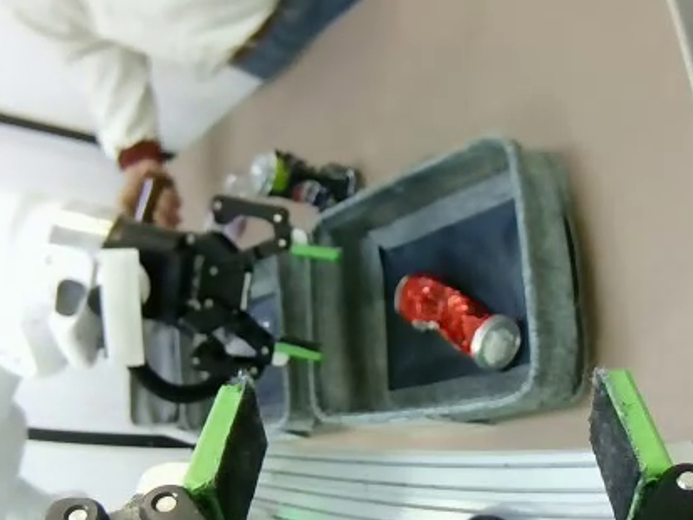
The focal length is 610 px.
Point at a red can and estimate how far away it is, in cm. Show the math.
Position in the image: (487, 336)
Edges: (446, 339), (469, 296)
Apparent size = √((469 − 446)² + (339 − 296)²) = 49 px
True size ≈ 4.4 cm
Depth = focal length × true size / apparent size = 610 × 4.4 / 49 = 54.8 cm
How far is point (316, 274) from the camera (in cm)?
65.3
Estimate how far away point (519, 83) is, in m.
0.591
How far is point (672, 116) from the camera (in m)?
0.461
